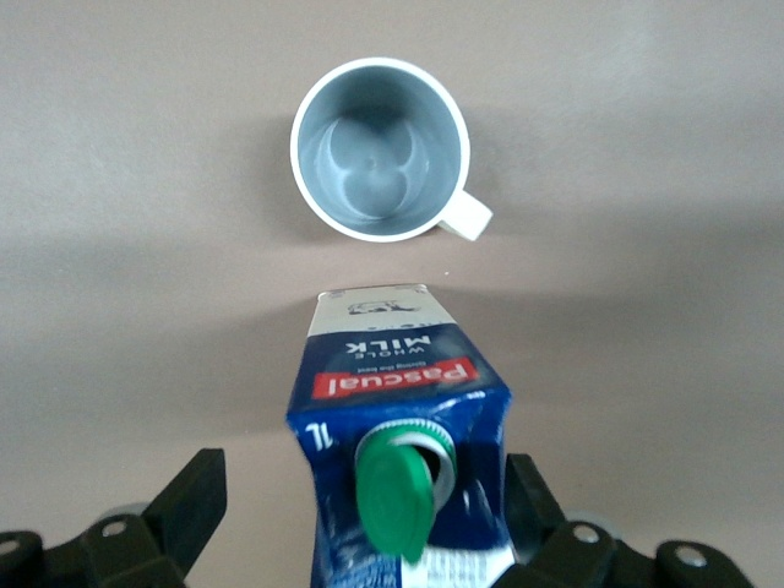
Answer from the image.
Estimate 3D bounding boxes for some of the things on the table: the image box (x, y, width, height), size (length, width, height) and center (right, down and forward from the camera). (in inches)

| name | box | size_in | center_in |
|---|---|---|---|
| white mug | [290, 58, 202, 185] | [3.7, 3.2, 3.6] | [-0.1, -2.9, 10.5] |

